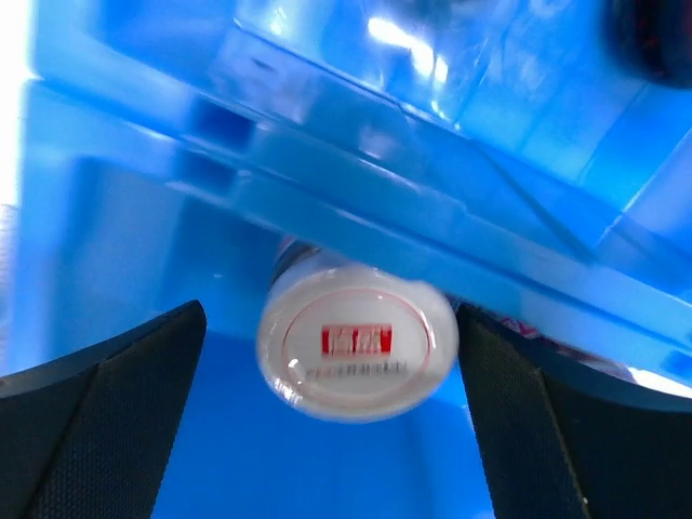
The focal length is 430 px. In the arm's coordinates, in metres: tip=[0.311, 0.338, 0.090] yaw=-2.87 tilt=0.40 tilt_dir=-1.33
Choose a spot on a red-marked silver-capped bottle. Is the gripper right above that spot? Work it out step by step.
Red-marked silver-capped bottle: at (357, 344)
Spot straight below the gripper: (328, 313)
Error right in the picture ≈ 0.009 m
Error up in the picture ≈ 0.007 m (as if seen from straight overhead; perspective puts the point's pixel below the landing spot)
Picture right, in the arm's axes = (cos(yaw), sin(yaw)) = (cos(-2.87), sin(-2.87)) = (-0.963, -0.268)
Picture up, in the arm's axes = (-sin(yaw), cos(yaw)) = (0.268, -0.963)
Move = error right · picture right + error up · picture up = 0.009 · (-0.963, -0.268) + 0.007 · (0.268, -0.963) = (-0.007, -0.009) m
New position = tip + move = (0.311, 0.338) + (-0.007, -0.009) = (0.304, 0.329) m
Length of the move = √((-0.007)² + (-0.009)²) = 0.011 m
Lined up (within 0.02 m)? 0.011 < 0.02, so yes
